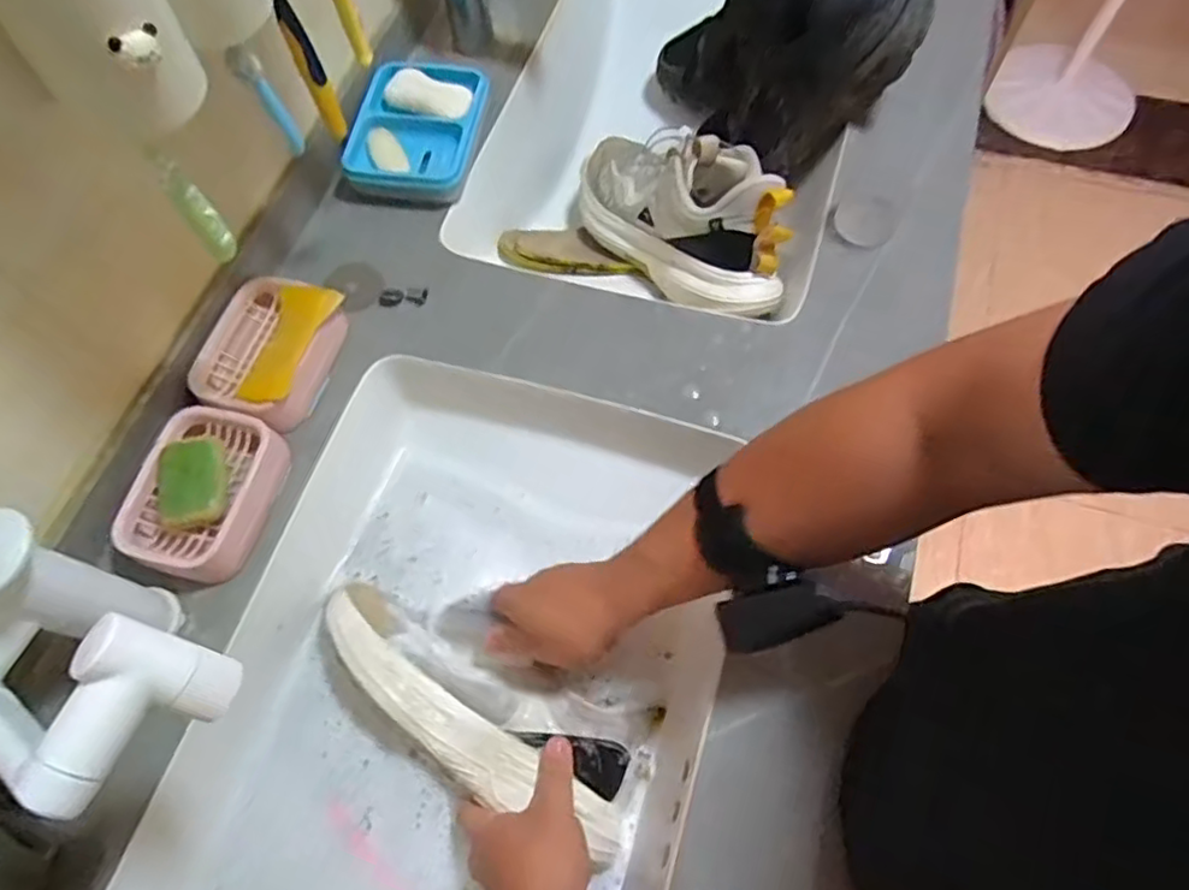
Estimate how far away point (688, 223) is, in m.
0.665
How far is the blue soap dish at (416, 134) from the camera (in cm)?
71.2
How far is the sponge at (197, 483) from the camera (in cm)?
55.7
